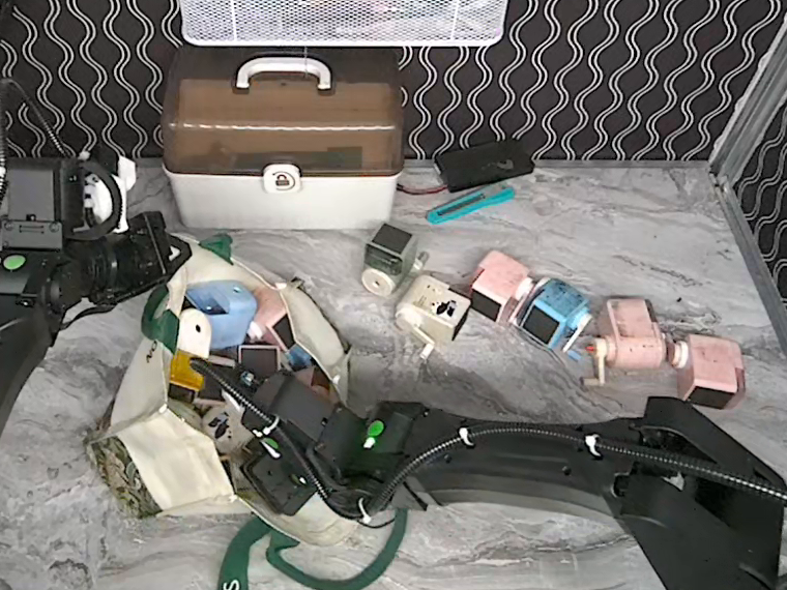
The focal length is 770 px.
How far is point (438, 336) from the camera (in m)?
1.014
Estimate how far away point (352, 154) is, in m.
1.084
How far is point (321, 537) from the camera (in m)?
0.802
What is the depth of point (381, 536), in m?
0.861
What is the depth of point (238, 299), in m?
0.910
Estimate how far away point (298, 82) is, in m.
1.029
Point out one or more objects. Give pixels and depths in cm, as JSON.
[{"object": "cream white pencil sharpener", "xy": [429, 310], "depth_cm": 100.3}, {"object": "green pencil sharpener", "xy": [389, 253], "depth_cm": 101.5}, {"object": "black battery pack", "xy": [473, 167], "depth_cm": 120.1}, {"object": "teal utility knife", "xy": [461, 205], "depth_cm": 116.6}, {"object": "brown lid white toolbox", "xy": [275, 138], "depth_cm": 109.2}]
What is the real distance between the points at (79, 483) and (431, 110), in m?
0.730
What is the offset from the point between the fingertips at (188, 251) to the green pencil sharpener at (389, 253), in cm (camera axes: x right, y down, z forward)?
23.3, 0.4, 18.8
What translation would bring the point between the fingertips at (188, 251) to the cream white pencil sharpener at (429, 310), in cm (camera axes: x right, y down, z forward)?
28.3, 7.8, 17.6
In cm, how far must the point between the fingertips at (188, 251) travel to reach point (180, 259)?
2.8
